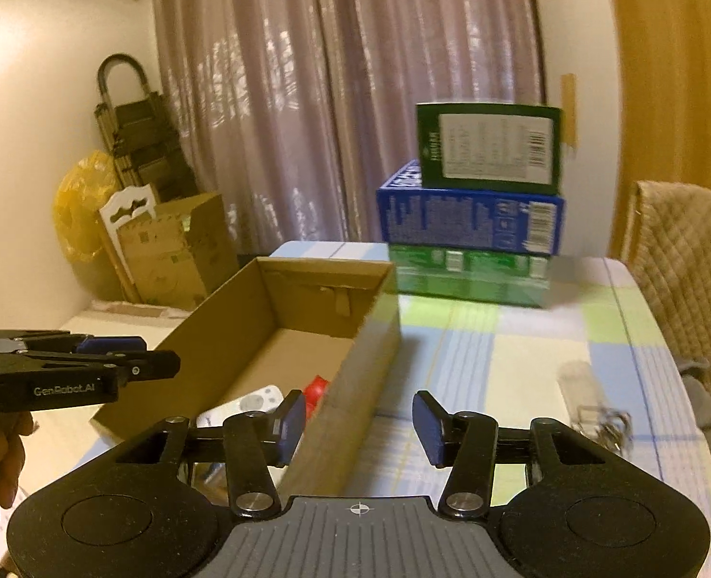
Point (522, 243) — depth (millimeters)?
485 mm, roughly.

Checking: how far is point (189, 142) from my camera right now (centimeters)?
I'd say 178.1 cm.

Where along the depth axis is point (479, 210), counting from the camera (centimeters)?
The depth is 48.8 cm.

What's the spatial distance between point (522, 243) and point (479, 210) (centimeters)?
About 8.1 cm, straight-line.

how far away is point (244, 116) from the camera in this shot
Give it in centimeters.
Close to 158.3 cm.

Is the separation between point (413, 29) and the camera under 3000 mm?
yes

